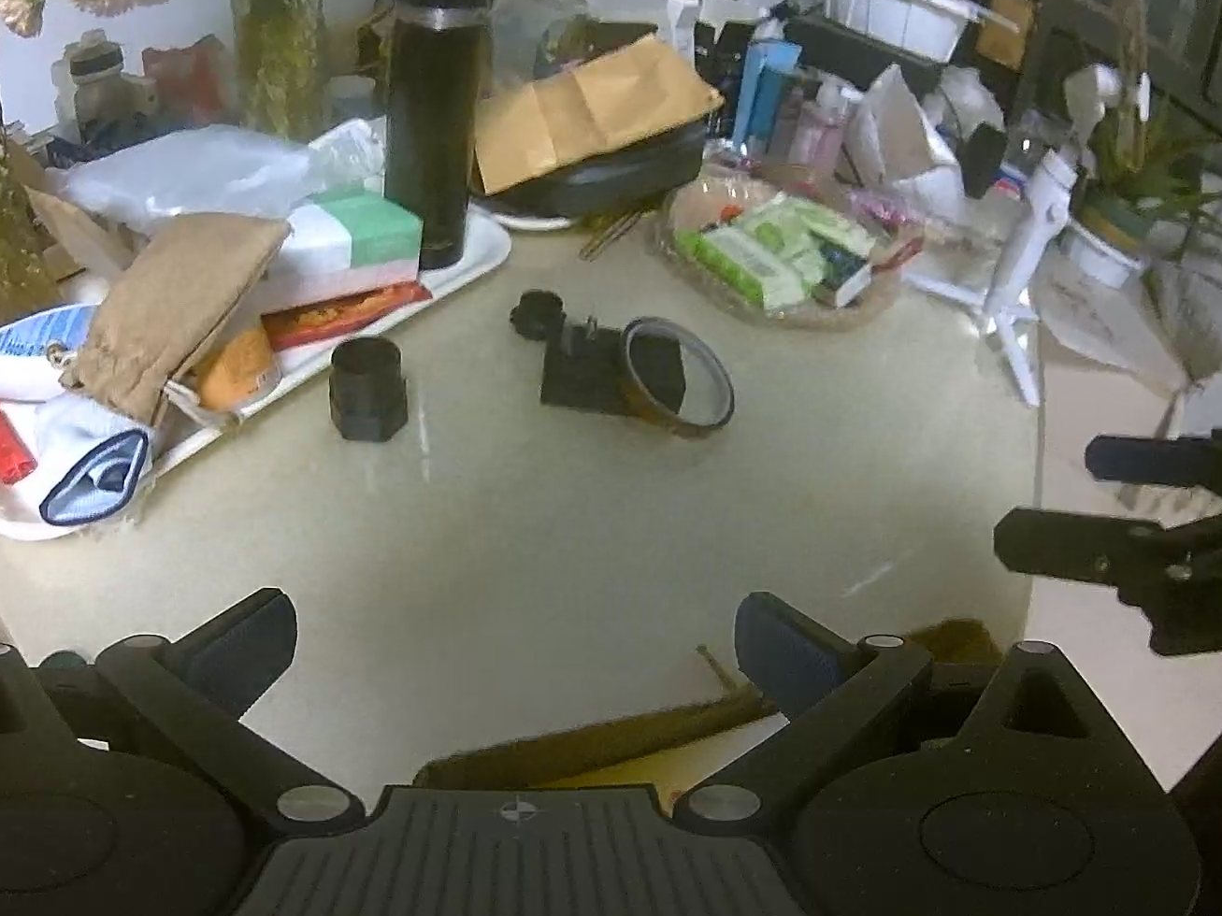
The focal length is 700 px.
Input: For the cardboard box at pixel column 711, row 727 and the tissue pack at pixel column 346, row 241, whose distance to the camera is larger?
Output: tissue pack
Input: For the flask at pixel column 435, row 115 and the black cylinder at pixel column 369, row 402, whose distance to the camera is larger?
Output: flask
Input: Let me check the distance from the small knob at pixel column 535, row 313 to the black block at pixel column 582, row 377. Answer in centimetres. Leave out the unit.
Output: 7.8
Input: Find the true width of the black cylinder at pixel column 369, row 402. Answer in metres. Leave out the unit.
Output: 0.043
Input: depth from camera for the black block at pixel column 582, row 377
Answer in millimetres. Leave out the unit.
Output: 410
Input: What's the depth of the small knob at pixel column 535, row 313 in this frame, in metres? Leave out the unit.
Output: 0.465
